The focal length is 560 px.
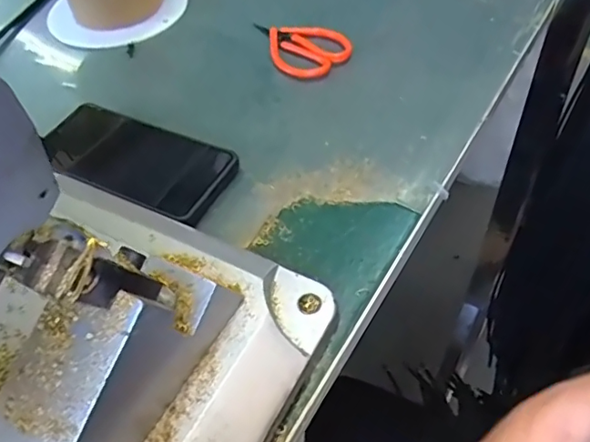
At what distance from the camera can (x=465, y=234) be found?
1348mm

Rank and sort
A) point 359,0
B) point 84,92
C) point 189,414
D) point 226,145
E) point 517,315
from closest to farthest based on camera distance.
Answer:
point 189,414
point 226,145
point 84,92
point 359,0
point 517,315

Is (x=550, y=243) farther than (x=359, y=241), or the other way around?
(x=550, y=243)

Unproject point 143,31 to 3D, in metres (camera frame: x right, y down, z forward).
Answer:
(-0.158, -0.198, 0.580)

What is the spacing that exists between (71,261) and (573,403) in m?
0.248

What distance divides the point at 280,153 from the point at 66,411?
26.9cm

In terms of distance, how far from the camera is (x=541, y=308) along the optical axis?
0.824 metres

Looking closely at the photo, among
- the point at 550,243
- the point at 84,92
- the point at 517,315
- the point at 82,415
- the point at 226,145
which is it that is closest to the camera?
the point at 82,415

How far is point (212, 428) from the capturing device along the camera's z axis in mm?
284

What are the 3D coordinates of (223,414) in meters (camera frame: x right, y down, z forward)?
(-0.037, 0.100, 0.289)

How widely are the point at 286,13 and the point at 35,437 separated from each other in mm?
649

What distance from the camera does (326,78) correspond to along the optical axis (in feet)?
1.693

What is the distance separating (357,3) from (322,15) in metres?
0.058

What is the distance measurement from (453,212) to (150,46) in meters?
0.967

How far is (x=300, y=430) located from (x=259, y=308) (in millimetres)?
72

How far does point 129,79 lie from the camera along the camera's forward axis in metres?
0.524

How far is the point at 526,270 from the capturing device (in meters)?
0.802

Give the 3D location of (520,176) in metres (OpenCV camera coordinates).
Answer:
(0.284, -0.056, 0.703)

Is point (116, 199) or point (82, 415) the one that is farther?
point (116, 199)

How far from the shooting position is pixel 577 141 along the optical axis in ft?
2.045

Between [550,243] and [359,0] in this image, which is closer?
[359,0]

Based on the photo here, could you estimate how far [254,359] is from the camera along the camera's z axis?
308mm

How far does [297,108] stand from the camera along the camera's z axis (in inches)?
18.93
